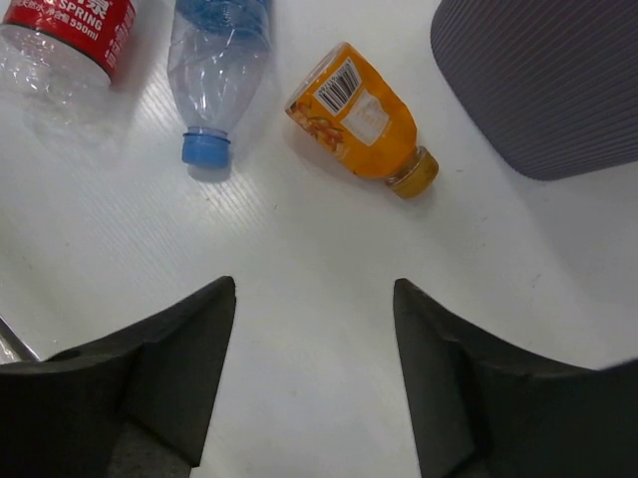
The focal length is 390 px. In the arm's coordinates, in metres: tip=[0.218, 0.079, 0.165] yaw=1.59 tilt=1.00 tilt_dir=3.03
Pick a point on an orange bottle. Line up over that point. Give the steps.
Orange bottle: at (344, 104)
Going straight down, the gripper lands at: (281, 284)
Error right in the image ~ 0.032 m
Error up in the image ~ 0.114 m
Image right, in the arm's axes = (cos(yaw), sin(yaw)) = (cos(1.59), sin(1.59)) = (-0.019, 1.000)
Image up, in the arm's axes = (-sin(yaw), cos(yaw)) = (-1.000, -0.019)
Move = error right * image right + error up * image up = 0.032 * (-0.019, 1.000) + 0.114 * (-1.000, -0.019) = (-0.115, 0.030) m
Target = tip + move = (0.218, 0.079) + (-0.115, 0.030) = (0.103, 0.109) m
Distance to move = sqrt((-0.115)**2 + 0.030**2) = 0.119 m
Already lined up (within 0.02 m)? 0.119 >= 0.02, so no
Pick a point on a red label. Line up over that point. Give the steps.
Red label: at (96, 27)
Going straight down, the gripper lands at: (281, 284)
Error right in the image ~ -0.124 m
Error up in the image ~ 0.161 m
Image right, in the arm's axes = (cos(yaw), sin(yaw)) = (cos(1.59), sin(1.59)) = (-0.019, 1.000)
Image up, in the arm's axes = (-sin(yaw), cos(yaw)) = (-1.000, -0.019)
Move = error right * image right + error up * image up = -0.124 * (-0.019, 1.000) + 0.161 * (-1.000, -0.019) = (-0.159, -0.127) m
Target = tip + move = (0.218, 0.079) + (-0.159, -0.127) = (0.059, -0.048) m
Distance to move = sqrt((-0.159)**2 + (-0.127)**2) = 0.203 m
Already lined up (within 0.02 m)? 0.203 >= 0.02, so no
